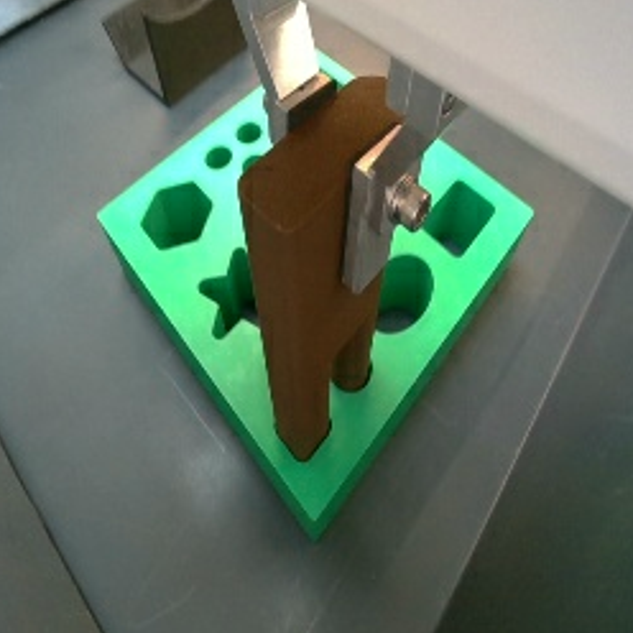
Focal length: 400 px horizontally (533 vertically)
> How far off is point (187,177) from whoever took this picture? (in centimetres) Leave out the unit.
30.8
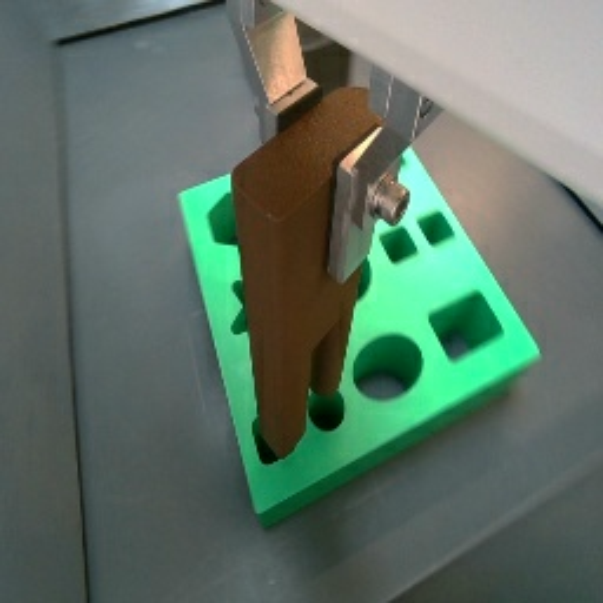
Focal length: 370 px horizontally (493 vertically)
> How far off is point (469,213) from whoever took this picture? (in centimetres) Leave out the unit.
40.4
